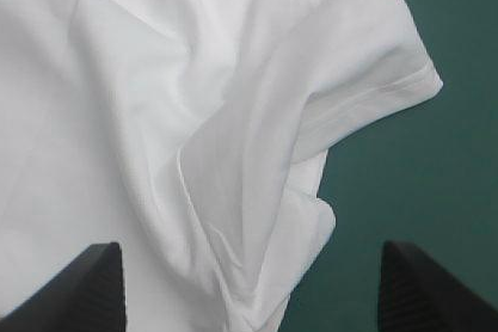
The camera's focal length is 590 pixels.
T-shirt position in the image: (338, 74)
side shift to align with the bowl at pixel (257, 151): Not found.
